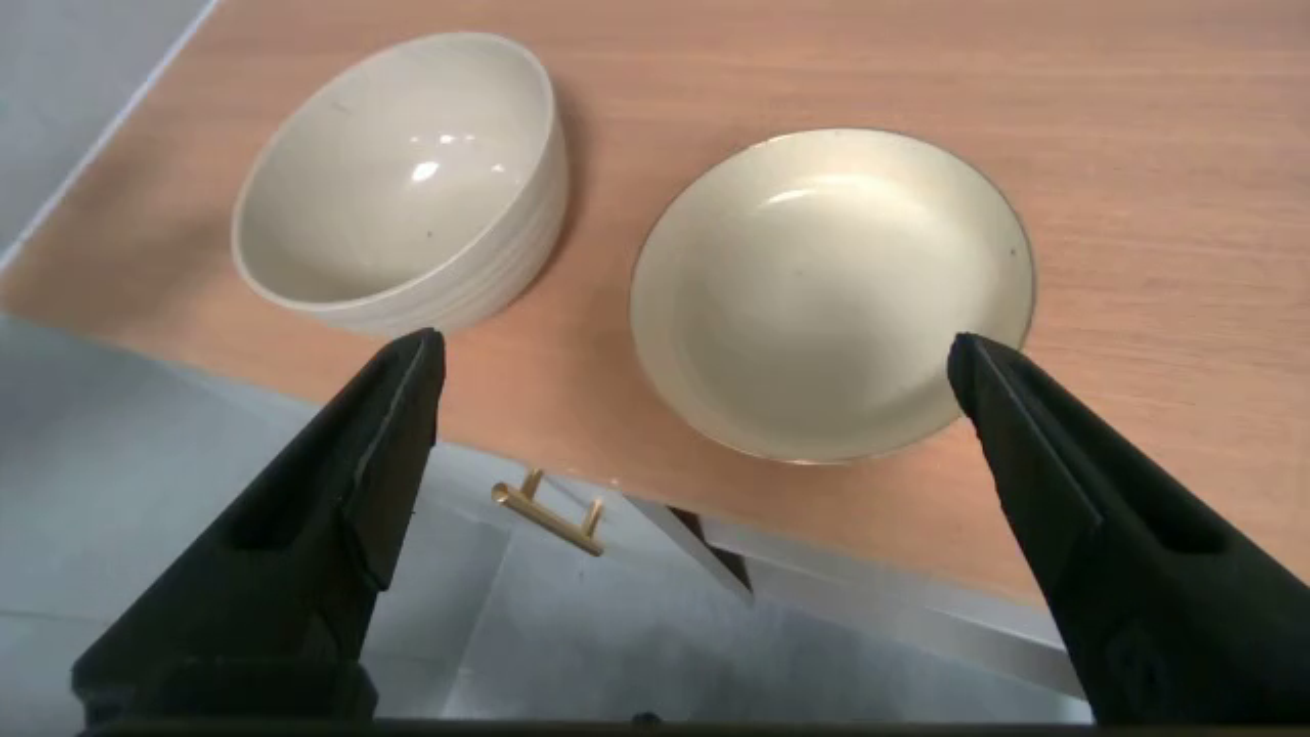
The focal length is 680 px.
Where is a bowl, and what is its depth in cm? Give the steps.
Pixel: (840, 252)
Endpoints: (631, 295), (1034, 295)
Span in the image = 1034 - 631 = 403 px
True span: about 16.8 cm
Distance from the camera = focal length * true span / span in the image = 680 * 16.8 / 403 = 28.3 cm
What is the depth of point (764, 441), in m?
0.266
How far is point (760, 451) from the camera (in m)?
0.260
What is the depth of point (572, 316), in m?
0.341
